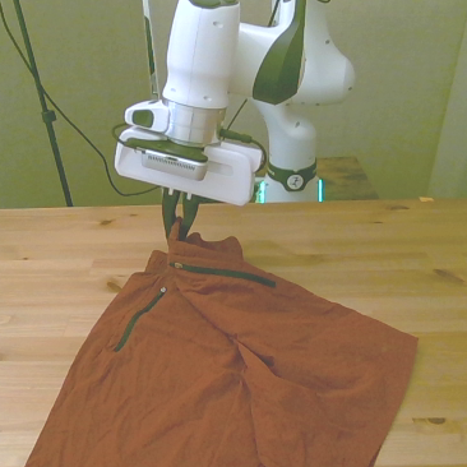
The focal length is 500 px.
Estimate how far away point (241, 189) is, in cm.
68.3
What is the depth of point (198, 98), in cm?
62.4
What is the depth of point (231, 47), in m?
0.612
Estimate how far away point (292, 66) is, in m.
0.668
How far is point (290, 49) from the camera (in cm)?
66.1
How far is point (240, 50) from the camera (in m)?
0.667
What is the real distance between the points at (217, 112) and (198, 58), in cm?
7.4
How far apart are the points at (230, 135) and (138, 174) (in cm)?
14.4
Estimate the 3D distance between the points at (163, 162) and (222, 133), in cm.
9.2
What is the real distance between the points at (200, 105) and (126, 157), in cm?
14.3
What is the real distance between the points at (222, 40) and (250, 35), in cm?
9.0
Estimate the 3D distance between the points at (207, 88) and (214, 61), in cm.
3.4
